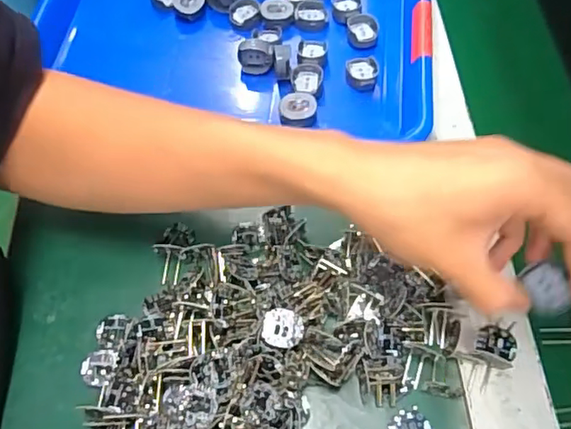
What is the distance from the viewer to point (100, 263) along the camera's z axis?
37.6 centimetres

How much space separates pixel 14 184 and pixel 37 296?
0.257ft

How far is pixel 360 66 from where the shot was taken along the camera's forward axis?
44.0 cm

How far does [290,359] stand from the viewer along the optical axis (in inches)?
12.82

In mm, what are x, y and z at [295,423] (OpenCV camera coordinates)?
(6, 116, 309)

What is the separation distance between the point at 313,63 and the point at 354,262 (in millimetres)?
171

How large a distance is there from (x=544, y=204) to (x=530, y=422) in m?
0.146

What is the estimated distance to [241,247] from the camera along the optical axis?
37.4 cm

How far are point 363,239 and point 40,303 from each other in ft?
0.714

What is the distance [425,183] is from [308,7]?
270mm

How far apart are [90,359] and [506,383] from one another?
0.835 feet

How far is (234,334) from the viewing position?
0.341m

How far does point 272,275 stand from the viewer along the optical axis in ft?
1.200

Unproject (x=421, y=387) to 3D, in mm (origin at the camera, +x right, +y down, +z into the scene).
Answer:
(82, 103, 333)

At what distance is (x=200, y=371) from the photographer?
0.318 meters

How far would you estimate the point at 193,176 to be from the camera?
302mm

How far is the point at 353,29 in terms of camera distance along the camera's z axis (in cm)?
45.5

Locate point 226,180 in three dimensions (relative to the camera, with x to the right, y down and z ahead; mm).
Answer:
(-32, -19, 297)
